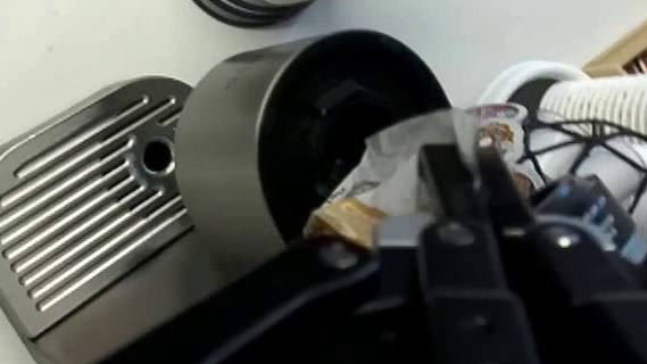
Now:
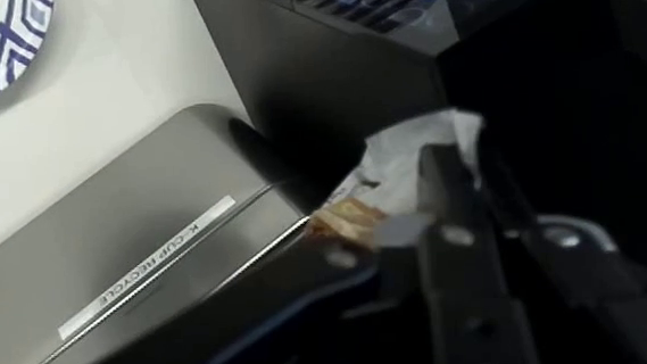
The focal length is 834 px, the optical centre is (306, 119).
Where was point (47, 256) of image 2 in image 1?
out of view
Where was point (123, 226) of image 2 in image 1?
out of view
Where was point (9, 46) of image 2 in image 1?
out of view
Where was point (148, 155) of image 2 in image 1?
out of view
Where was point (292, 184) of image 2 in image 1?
out of view
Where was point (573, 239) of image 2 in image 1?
on the gripper
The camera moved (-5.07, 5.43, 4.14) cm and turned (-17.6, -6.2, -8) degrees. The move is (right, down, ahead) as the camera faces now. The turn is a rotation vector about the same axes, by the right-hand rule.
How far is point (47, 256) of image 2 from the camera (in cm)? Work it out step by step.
In image 1: out of view, so can't triangulate
Depth by eye ≈ 53.7 cm
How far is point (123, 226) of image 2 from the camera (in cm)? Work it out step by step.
In image 1: out of view, so can't triangulate
Depth by eye ≈ 51.9 cm
